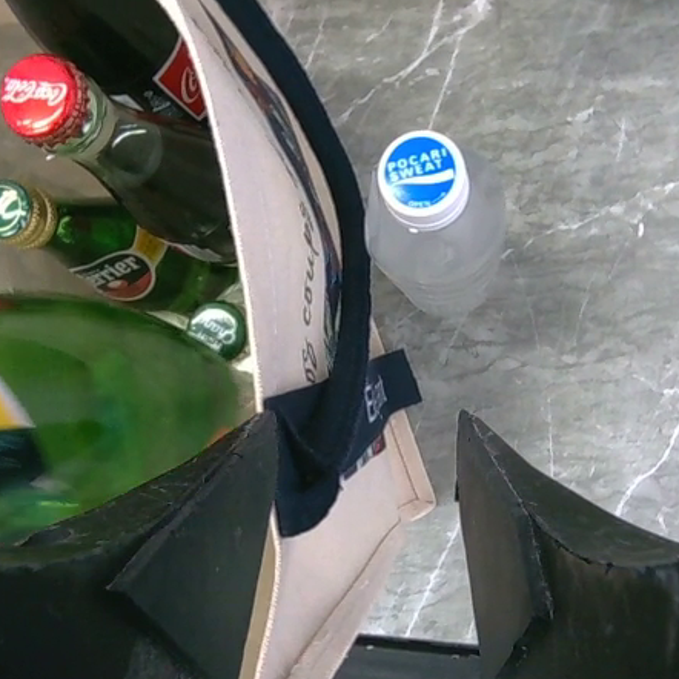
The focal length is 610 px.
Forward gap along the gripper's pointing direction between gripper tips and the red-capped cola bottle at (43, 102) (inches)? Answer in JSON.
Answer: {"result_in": 3.7}
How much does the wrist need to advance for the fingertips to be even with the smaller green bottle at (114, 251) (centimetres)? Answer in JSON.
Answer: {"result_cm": 14.9}
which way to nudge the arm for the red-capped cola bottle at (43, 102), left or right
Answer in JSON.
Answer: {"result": "left"}
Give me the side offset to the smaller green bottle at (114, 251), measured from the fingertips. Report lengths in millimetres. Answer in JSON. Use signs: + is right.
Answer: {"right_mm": -130}
